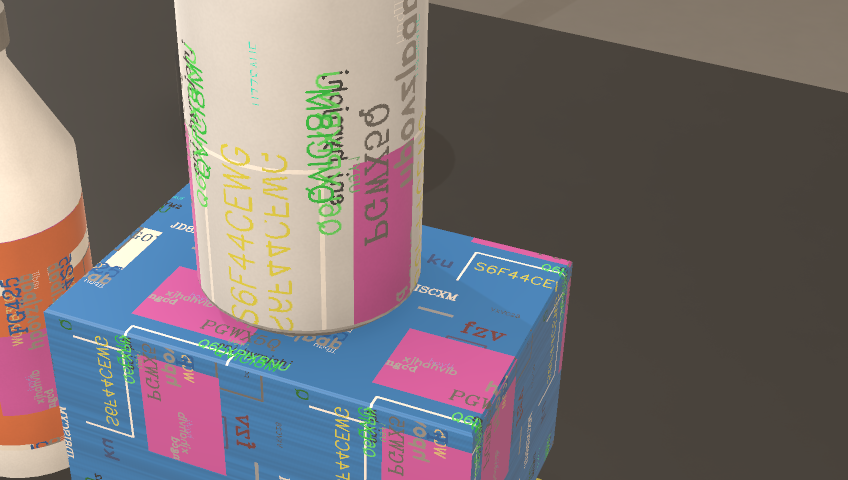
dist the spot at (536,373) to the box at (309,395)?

Close to 76 mm.

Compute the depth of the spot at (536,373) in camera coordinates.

Its depth is about 386 mm.

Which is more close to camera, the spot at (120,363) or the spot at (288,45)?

The spot at (288,45) is closer to the camera.

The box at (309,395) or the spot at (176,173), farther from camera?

The farther one is the spot at (176,173).

